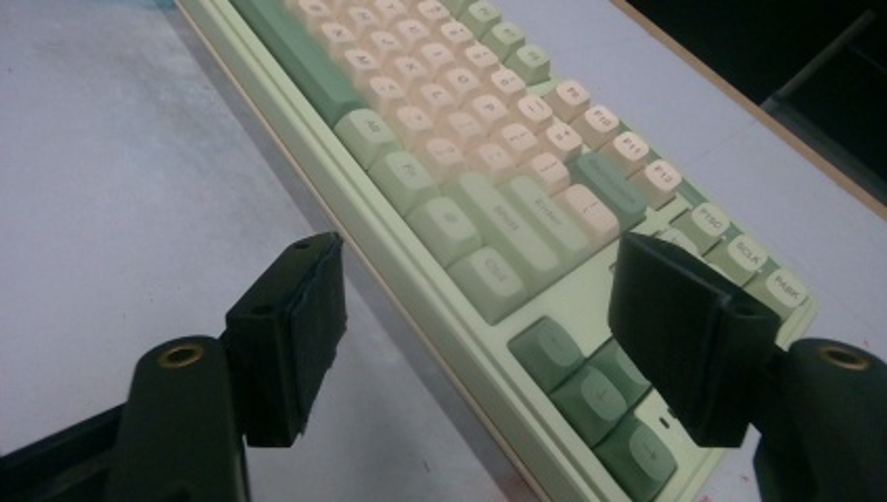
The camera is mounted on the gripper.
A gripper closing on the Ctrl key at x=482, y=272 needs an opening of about two centimetres.
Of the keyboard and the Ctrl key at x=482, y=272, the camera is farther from the keyboard.
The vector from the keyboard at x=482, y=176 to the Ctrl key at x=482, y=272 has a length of four centimetres.
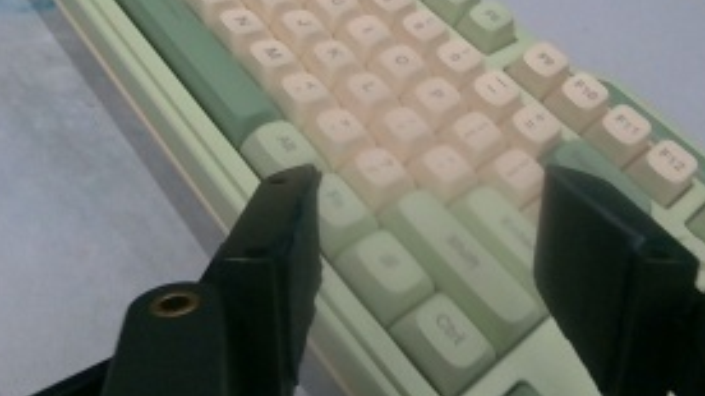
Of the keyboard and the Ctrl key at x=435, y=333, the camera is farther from the keyboard.
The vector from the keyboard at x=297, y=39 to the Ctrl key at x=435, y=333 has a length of eleven centimetres.
